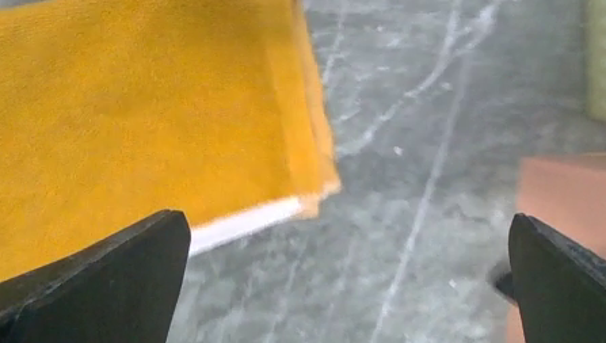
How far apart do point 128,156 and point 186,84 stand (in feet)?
0.13

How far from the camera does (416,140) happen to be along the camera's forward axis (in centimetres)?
36.5

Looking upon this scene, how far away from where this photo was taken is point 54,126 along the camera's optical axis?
0.832 feet

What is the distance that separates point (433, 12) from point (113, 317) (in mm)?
296

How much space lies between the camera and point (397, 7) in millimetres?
342

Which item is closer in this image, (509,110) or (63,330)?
(63,330)

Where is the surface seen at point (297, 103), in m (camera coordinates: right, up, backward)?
(-0.002, 0.034, -0.291)

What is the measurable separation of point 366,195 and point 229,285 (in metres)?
0.10

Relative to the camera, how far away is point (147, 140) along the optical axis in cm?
27.1

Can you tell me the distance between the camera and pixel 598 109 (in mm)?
420

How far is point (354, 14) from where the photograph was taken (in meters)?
0.33

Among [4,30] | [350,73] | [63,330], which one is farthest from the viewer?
[350,73]

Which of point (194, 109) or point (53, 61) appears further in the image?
point (194, 109)

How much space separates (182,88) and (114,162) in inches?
1.72

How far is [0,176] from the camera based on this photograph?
24.8 centimetres

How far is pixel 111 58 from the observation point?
25.7 cm

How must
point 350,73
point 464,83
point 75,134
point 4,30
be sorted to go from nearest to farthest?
point 4,30 < point 75,134 < point 350,73 < point 464,83

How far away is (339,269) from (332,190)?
4.9 cm

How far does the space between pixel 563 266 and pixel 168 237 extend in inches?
3.47

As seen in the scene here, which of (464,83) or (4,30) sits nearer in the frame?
(4,30)

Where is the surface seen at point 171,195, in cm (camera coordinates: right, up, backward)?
(-6.0, -1.1, -28.1)

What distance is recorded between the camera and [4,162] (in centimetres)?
24.8

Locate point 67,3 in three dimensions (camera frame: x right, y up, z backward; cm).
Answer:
(-9.4, 6.8, -24.6)
